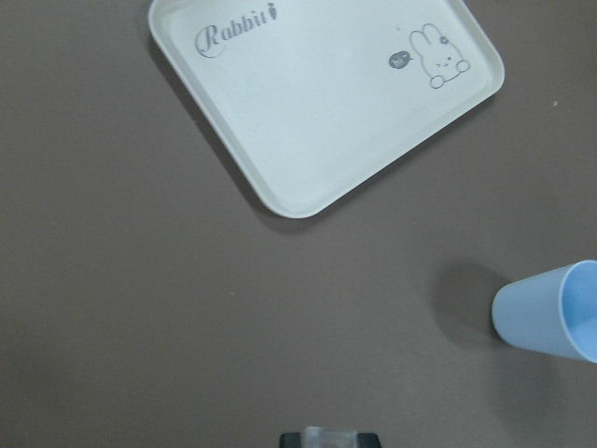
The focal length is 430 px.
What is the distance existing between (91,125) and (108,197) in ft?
0.186

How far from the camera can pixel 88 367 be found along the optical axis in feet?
0.938

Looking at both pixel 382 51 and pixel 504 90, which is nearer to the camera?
pixel 382 51

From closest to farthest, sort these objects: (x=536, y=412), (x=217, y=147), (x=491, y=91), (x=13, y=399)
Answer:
(x=13, y=399), (x=217, y=147), (x=536, y=412), (x=491, y=91)

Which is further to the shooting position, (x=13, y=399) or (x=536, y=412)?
(x=536, y=412)

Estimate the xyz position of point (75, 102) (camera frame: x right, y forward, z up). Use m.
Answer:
(-0.166, 0.322, 0.092)

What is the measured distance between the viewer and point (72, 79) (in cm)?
32.5

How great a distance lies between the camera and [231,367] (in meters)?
0.314

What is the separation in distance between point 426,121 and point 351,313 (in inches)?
7.91

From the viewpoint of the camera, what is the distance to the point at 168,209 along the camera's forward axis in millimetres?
325

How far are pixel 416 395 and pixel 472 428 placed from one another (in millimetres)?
60

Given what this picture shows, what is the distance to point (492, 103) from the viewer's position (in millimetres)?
454

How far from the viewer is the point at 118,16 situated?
347 mm

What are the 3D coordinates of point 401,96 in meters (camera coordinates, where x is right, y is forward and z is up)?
(0.098, 0.416, 0.125)

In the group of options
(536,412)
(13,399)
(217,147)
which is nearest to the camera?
(13,399)

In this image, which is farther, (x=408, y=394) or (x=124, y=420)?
(x=408, y=394)

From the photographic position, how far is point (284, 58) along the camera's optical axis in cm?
38.6

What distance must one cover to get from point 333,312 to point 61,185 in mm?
222

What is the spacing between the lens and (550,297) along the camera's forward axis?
1.061 feet

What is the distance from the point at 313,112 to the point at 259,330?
0.631 feet

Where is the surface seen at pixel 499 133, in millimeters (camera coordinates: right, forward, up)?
(207, 447, 96)

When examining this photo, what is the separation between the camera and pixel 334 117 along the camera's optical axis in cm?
38.8

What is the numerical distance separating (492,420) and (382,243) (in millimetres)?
177
